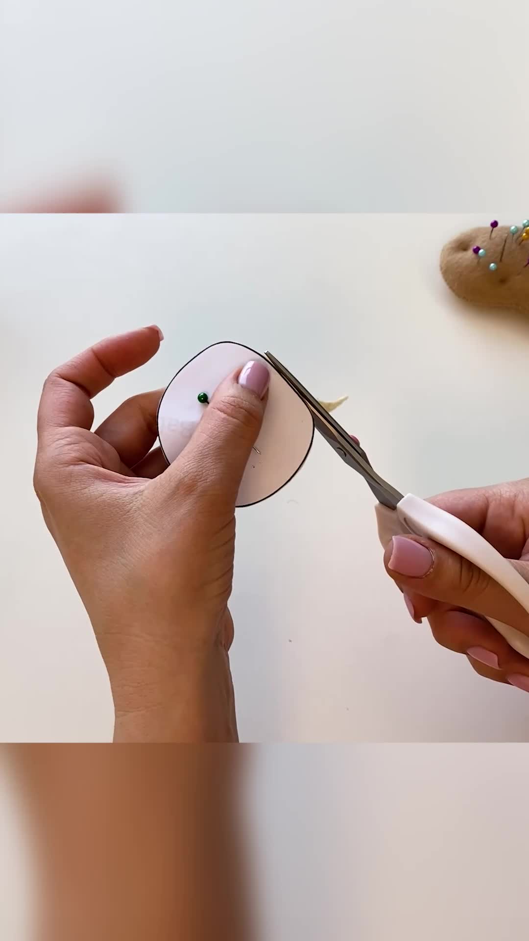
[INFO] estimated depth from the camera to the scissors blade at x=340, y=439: 31.6 centimeters.
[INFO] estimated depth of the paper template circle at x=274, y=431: 33.5 centimeters.
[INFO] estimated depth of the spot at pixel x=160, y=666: 29.6 centimeters.
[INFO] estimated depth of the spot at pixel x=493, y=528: 38.5 centimeters.
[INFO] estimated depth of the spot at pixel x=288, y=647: 39.4 centimeters.
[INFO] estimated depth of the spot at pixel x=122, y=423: 37.1 centimeters.
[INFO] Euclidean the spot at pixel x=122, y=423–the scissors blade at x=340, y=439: 10.9 centimeters.
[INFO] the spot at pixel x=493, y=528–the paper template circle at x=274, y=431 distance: 12.2 centimeters.
